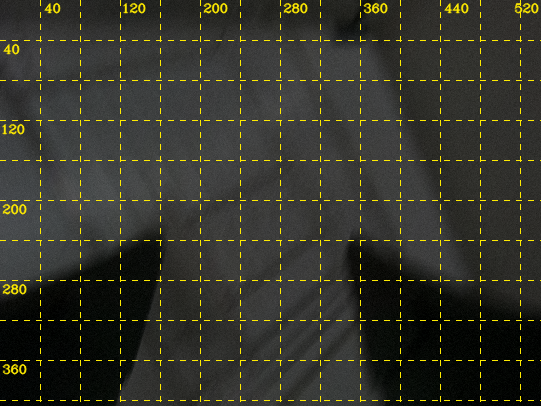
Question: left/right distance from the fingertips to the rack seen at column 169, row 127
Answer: It comes to 11.7 cm left.

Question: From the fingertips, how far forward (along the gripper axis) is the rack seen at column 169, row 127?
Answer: I'd say 26.1 cm.

